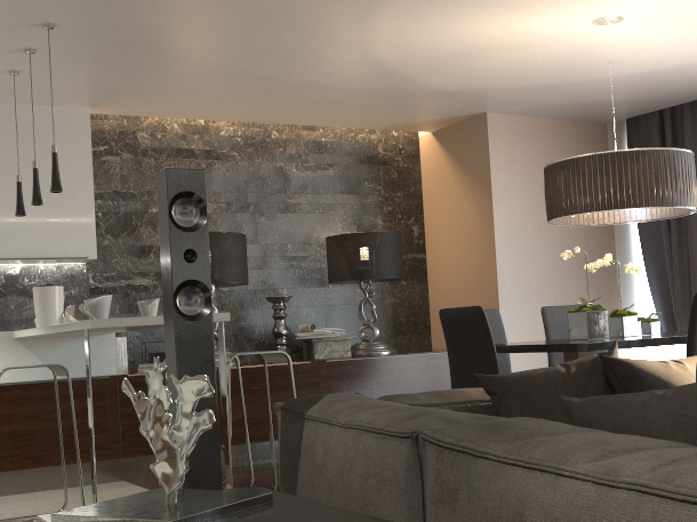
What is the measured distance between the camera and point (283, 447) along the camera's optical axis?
2754mm

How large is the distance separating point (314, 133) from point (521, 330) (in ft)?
7.46

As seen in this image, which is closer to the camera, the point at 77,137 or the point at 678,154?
the point at 678,154

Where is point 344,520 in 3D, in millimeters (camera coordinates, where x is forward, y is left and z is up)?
(1655, 7, -430)

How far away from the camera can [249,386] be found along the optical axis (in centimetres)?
689

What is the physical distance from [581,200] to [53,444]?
3.52 metres

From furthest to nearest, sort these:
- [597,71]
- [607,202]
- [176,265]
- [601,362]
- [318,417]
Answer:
[597,71], [607,202], [601,362], [318,417], [176,265]

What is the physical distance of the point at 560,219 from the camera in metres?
5.50

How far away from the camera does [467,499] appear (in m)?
1.65

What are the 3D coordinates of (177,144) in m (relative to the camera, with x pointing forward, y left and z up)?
(7.55, 1.27, 0.87)

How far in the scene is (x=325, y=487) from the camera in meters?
2.34

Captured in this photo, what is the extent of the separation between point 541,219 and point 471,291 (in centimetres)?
79

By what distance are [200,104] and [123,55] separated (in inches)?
51.2

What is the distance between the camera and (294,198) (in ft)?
26.2

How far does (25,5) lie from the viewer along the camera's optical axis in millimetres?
4804

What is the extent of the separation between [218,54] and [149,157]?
1.84 meters

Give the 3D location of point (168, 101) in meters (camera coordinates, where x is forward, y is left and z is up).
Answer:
(6.84, 1.21, 1.08)

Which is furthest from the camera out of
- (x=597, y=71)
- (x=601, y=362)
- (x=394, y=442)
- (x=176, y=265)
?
(x=597, y=71)

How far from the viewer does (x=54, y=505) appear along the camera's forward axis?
5624 millimetres

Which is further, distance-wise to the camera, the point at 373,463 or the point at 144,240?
the point at 144,240

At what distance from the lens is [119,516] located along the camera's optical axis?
1721 millimetres

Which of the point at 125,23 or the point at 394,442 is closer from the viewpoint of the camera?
the point at 394,442

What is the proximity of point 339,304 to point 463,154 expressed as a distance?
1.55 m
